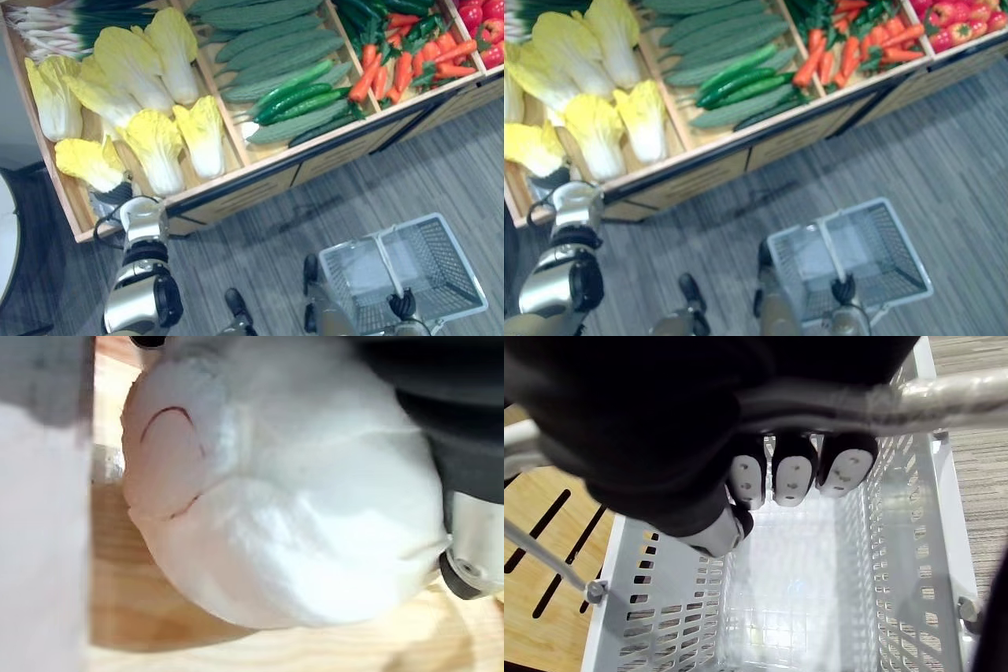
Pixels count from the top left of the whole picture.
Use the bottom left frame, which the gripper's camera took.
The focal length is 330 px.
Query: Is the napa cabbage at pixel <275, 467>'s width bigger than 6cm? Return JSON.
Result: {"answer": true}
Query: How far away from the viewer does the napa cabbage at pixel <275, 467> sit in centimetres? Return JSON.
Result: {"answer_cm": 6.8}
